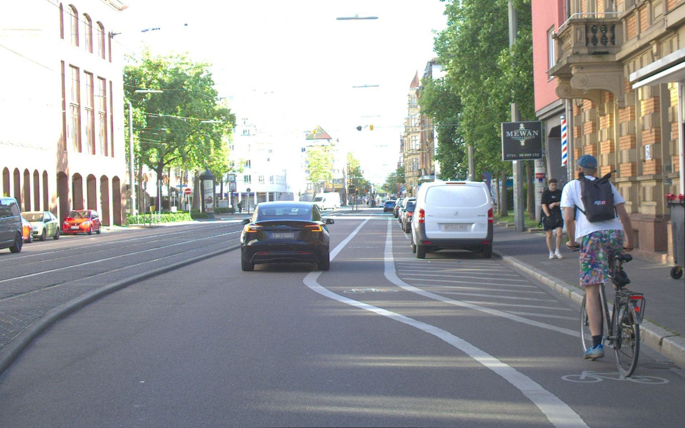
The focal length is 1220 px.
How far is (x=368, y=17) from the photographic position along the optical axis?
4797 centimetres

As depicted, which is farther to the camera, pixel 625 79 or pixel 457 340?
pixel 625 79

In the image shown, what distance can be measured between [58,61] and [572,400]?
65022 millimetres

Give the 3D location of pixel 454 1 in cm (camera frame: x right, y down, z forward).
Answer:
(666, -1206, 7126)

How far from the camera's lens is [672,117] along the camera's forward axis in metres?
24.1

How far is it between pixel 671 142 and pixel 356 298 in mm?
8385

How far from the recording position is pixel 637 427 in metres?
8.49

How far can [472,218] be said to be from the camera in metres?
29.3

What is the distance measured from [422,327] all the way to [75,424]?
727 centimetres

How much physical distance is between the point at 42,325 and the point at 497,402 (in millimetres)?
6706

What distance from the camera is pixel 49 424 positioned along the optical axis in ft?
27.8

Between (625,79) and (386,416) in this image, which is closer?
(386,416)

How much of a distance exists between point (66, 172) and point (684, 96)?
5380 cm

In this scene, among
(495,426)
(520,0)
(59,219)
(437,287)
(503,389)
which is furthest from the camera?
(59,219)

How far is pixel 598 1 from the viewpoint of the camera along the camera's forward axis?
103 ft

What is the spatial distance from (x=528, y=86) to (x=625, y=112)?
57.5 feet

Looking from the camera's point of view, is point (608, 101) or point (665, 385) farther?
point (608, 101)

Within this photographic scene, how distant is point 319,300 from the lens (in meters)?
18.9

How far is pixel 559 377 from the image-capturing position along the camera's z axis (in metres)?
11.0

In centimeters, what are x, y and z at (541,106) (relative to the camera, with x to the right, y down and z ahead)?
(760, -389, 4618)

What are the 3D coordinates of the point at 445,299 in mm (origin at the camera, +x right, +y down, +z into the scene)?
(1642, 1389, 19017)

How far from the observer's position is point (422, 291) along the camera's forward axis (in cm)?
2036

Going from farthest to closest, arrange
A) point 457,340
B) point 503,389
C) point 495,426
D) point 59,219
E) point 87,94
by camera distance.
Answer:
1. point 87,94
2. point 59,219
3. point 457,340
4. point 503,389
5. point 495,426
